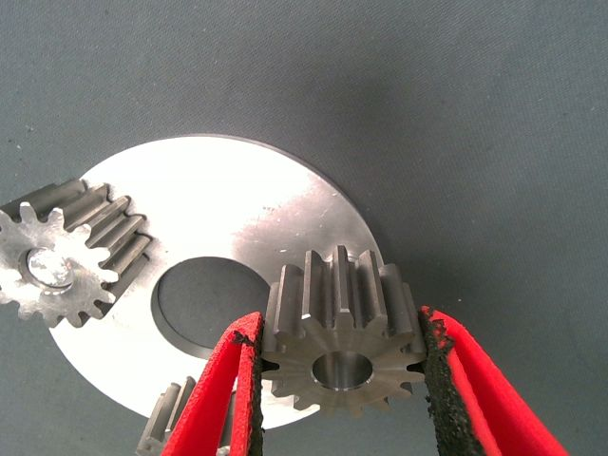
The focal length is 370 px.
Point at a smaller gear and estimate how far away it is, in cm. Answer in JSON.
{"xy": [342, 346], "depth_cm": 8.4}
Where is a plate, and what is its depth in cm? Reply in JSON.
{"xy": [237, 208], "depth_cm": 12.9}
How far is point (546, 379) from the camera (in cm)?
17.1
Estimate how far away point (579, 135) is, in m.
0.132
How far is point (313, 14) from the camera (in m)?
0.115
